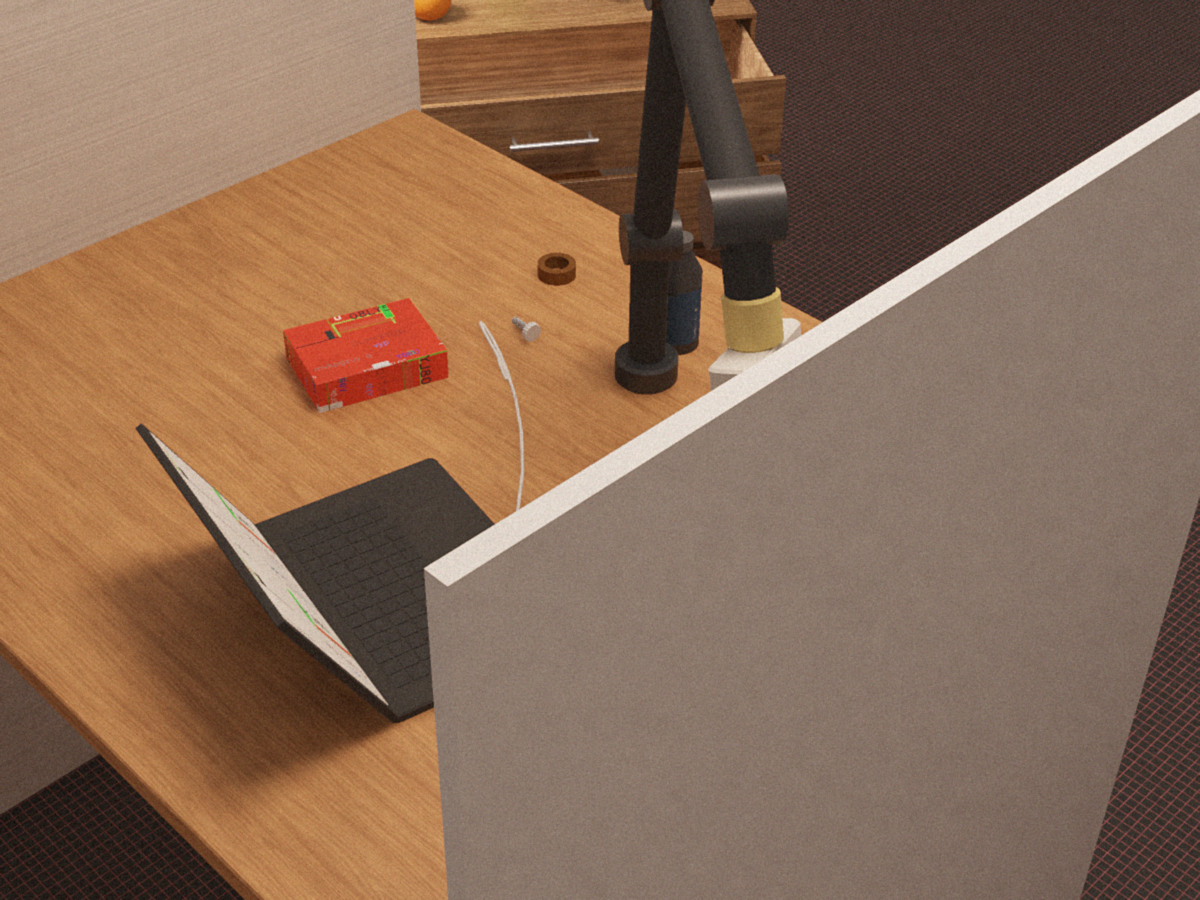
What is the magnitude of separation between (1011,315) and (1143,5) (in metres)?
4.10

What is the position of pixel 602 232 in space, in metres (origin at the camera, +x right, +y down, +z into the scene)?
(0.003, -0.294, 2.319)

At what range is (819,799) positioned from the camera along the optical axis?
147.6cm

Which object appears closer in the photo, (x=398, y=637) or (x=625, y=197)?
(x=398, y=637)

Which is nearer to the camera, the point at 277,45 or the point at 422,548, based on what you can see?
the point at 422,548

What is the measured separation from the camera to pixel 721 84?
1.51m

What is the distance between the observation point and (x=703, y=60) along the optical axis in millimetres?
1533

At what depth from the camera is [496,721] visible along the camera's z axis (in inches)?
41.09

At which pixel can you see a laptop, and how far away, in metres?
(347, 570), 1.771 metres

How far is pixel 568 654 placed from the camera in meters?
1.07

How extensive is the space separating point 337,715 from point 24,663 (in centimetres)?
32.1

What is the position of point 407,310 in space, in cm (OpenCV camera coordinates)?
(-23.5, -17.0, 209.2)

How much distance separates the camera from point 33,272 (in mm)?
2228

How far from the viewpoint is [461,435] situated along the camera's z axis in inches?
77.51

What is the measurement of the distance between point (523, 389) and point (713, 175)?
649 mm

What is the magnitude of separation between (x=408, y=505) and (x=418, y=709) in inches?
11.64

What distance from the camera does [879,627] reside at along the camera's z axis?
1.40 metres

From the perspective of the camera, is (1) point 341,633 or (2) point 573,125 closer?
(1) point 341,633
